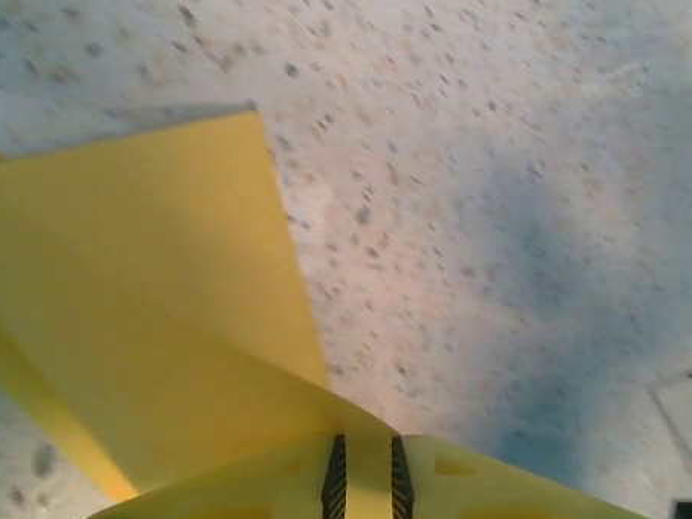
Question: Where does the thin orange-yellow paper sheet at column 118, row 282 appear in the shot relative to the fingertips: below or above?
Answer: The thin orange-yellow paper sheet at column 118, row 282 appears above the fingertips in the shot.

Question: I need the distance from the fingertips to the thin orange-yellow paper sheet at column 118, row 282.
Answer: It measures 5.6 centimeters.

